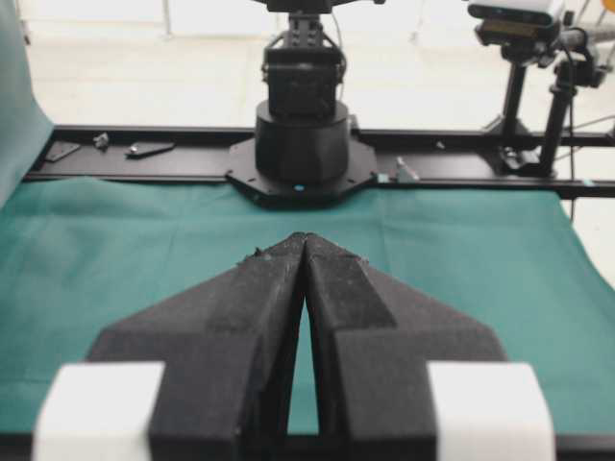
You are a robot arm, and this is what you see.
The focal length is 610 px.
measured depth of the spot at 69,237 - 59.3 cm
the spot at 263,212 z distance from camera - 65.0 cm
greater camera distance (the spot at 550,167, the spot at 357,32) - the spot at 357,32
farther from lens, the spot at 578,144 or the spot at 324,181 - the spot at 578,144
